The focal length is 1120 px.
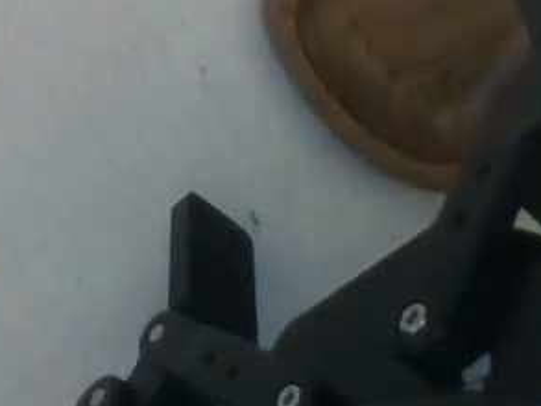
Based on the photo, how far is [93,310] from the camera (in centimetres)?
33.8

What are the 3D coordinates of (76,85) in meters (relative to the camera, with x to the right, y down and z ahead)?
(-0.054, -0.032, 0.310)

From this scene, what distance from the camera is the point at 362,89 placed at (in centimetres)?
29.8

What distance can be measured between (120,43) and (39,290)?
8.3 cm

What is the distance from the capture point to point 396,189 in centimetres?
31.1

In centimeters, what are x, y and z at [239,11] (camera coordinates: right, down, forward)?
(-0.8, -5.0, 29.7)

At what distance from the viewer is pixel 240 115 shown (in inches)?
12.11

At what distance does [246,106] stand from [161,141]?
2.6 centimetres

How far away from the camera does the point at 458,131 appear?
300mm

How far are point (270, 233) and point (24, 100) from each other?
79 mm

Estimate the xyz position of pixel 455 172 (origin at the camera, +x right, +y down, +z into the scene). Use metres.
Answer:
(0.049, -0.008, 0.304)

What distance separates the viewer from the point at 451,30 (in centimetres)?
29.0

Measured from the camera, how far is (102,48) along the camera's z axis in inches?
12.00

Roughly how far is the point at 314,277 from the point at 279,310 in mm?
15

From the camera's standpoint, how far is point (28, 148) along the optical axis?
1.047ft

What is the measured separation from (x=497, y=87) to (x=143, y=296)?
119 millimetres

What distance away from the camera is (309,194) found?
31.5 centimetres

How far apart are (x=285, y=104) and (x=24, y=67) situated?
0.239 feet
